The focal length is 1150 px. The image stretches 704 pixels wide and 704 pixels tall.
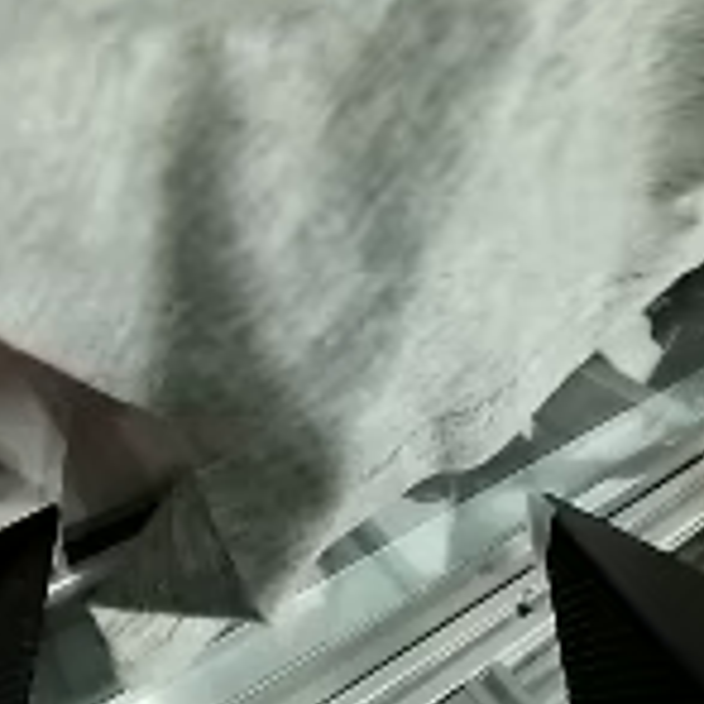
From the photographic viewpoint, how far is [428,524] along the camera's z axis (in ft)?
0.983

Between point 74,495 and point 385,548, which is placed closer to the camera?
point 74,495

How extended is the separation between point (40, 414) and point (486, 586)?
0.247 meters

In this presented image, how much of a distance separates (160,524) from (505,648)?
9.63 inches

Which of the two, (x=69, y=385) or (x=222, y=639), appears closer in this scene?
(x=69, y=385)

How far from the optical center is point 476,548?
0.342m

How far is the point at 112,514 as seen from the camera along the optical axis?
0.192 m

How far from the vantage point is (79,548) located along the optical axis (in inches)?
7.55

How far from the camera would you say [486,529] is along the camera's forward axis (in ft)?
1.106

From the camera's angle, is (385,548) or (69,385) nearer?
(69,385)

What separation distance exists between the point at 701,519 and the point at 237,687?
0.948 feet

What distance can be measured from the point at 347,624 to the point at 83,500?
145 millimetres

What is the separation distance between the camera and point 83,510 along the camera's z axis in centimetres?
18.5

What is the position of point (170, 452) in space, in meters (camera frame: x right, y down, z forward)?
(-0.030, 0.017, 0.191)

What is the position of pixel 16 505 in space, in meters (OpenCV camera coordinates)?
(-0.051, 0.023, 0.172)

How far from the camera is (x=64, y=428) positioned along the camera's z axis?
167 mm

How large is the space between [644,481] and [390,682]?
12.4 centimetres

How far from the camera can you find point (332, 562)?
274mm

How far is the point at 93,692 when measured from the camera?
233mm

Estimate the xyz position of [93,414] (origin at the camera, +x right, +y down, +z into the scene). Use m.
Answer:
(-0.038, 0.009, 0.169)

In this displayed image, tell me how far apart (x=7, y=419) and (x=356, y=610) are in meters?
0.172
